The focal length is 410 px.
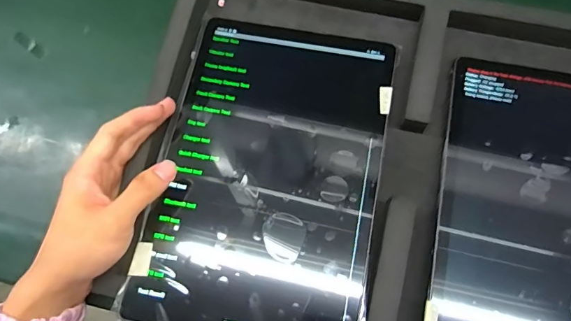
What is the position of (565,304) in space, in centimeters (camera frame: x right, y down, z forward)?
(19.7, 10.1, 27.5)

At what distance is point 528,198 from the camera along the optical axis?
0.301 metres

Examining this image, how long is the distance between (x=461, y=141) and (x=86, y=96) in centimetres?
32.6

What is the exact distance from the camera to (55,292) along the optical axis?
29.1 cm

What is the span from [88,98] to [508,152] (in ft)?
1.187

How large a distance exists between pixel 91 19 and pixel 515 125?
39.0 centimetres

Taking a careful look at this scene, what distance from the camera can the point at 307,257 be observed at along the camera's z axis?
0.297m

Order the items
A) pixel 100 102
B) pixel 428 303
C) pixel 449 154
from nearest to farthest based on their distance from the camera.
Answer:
pixel 428 303, pixel 449 154, pixel 100 102

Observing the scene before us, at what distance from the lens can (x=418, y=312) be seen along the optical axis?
0.938ft

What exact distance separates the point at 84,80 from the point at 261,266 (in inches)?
9.45

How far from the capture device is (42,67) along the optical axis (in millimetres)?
397

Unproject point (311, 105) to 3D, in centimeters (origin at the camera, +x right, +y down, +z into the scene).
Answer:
(4.7, -9.6, 73.8)

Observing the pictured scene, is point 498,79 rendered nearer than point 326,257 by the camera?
No

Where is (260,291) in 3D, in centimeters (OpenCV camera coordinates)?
(-1.7, 9.3, 29.2)

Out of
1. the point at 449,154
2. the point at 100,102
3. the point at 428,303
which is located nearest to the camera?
the point at 428,303

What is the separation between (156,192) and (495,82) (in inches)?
10.99

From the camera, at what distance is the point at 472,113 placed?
0.324 meters

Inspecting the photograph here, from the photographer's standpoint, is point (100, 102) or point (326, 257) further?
point (100, 102)

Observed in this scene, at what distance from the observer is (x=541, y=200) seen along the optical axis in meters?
0.298

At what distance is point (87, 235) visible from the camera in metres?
0.283

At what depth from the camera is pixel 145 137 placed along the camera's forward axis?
12.97 inches

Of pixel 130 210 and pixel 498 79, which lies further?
pixel 498 79

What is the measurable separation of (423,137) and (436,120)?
0.018 metres
